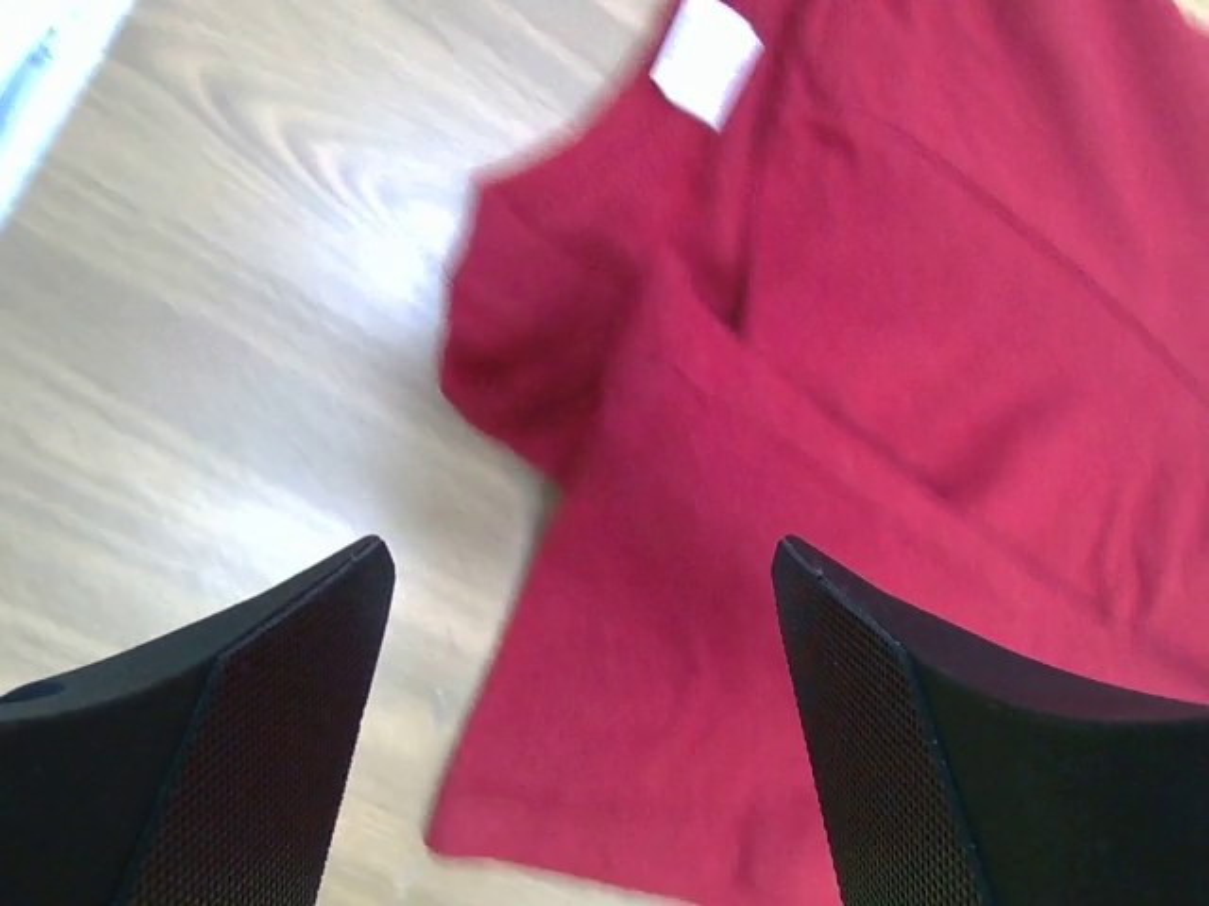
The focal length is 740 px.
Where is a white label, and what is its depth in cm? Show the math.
Position in the image: (703, 57)
Endpoints: (665, 38), (746, 80)
Apparent size = sqrt((746 - 665)**2 + (80 - 38)**2) = 91 px
Real size ~ 2.5 cm
Distance from the camera = focal length * real size / apparent size = 740 * 2.5 / 91 = 20.3 cm
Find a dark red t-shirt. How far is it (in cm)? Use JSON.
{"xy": [907, 323], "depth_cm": 23.1}
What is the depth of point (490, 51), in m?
0.204
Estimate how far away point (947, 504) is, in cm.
24.4
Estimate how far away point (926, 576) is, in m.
0.249
